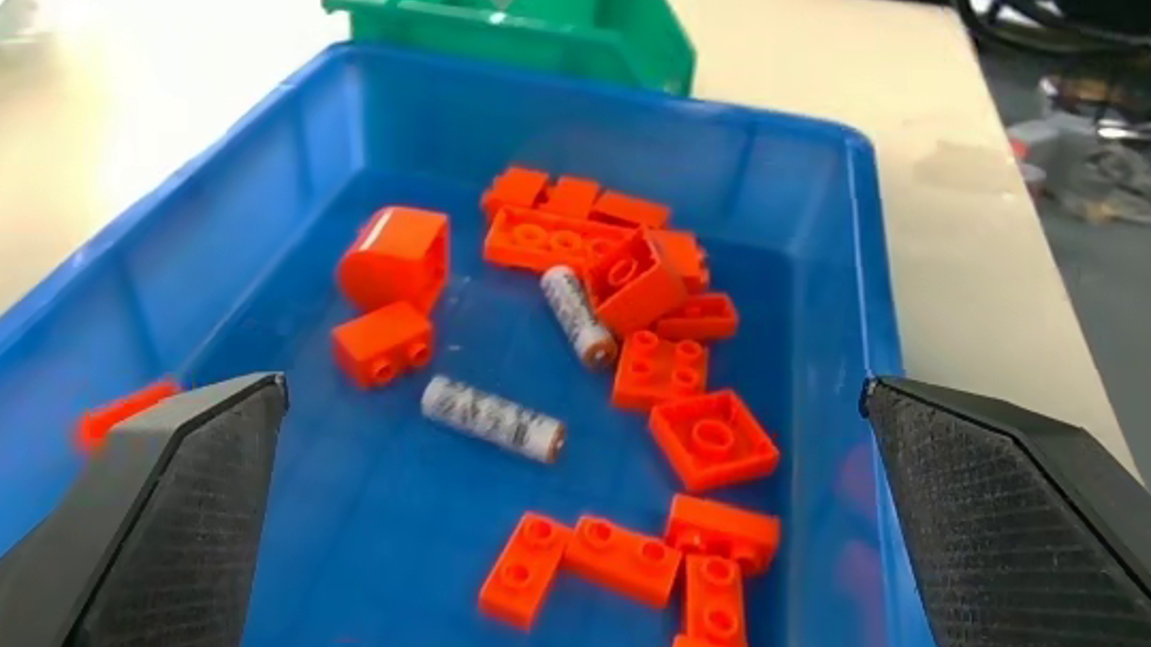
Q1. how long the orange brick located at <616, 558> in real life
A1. 0.030m

